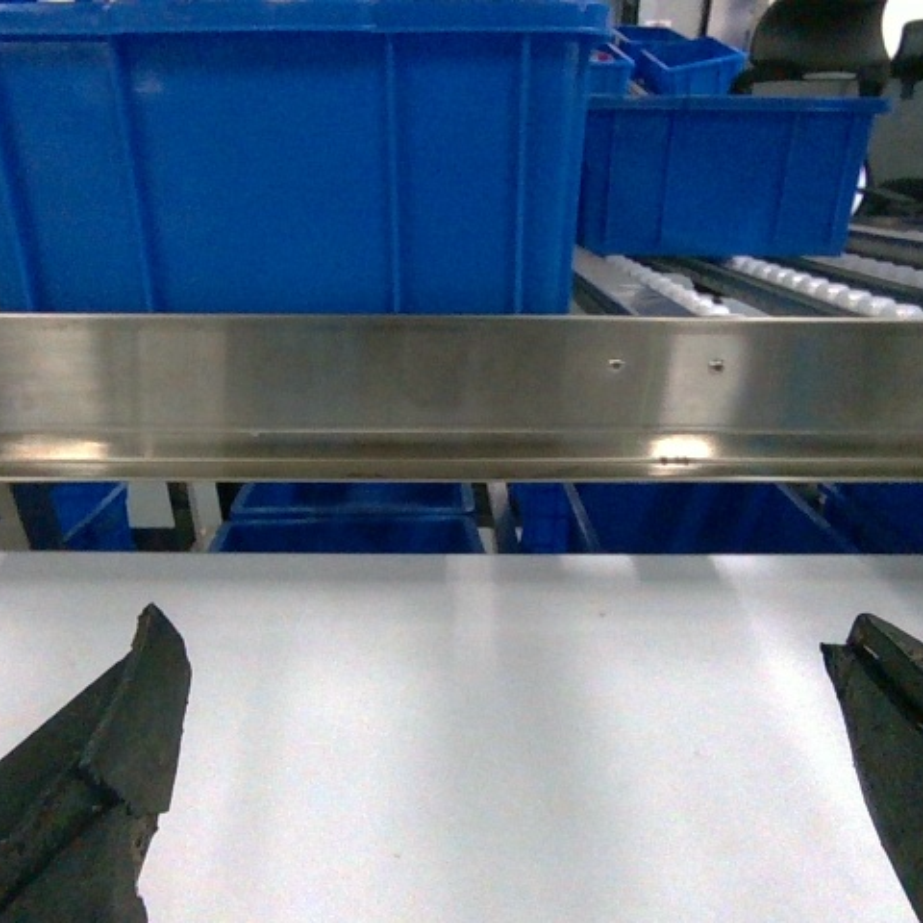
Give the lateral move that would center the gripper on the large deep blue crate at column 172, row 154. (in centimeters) Best guess: 14.6 cm left.
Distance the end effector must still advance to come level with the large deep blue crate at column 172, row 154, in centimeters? Approx. 35.0 cm.
